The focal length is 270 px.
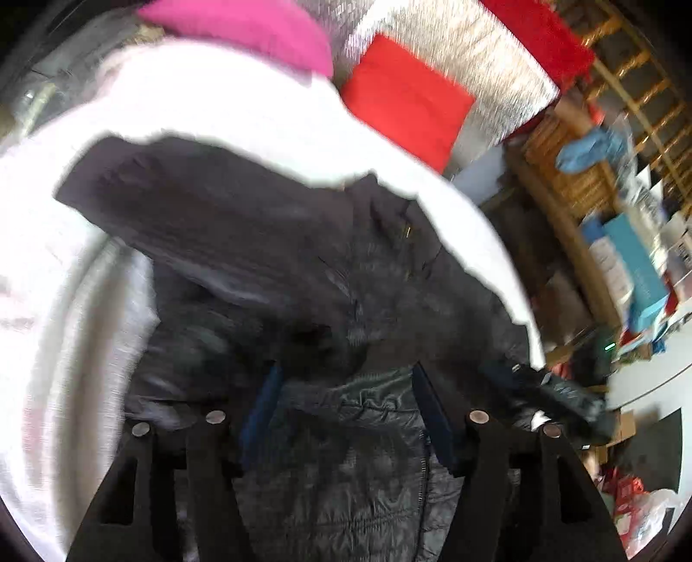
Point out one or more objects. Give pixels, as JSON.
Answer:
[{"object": "sleeve", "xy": [173, 203]}]

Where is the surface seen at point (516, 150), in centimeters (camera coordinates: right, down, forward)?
(63.2, -54.5, 71.8)

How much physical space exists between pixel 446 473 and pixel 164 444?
0.786 ft

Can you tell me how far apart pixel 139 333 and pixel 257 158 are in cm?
24.6

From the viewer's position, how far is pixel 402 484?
172 mm

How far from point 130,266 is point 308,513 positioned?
211 mm

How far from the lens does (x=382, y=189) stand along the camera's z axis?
13.94 inches

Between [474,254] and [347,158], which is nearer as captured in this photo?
[347,158]

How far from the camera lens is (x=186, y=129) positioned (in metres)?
0.240

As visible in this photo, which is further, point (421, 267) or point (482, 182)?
point (482, 182)

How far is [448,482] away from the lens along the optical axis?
19.6 centimetres

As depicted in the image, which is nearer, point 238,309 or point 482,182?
point 238,309

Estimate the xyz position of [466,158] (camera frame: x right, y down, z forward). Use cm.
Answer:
(48.3, -55.2, 86.9)

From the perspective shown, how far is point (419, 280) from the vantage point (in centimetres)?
30.1

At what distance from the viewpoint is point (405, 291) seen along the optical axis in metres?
0.276

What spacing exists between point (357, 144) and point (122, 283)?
0.456m

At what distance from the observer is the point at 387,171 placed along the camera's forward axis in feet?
1.484

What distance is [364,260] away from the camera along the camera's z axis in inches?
10.35
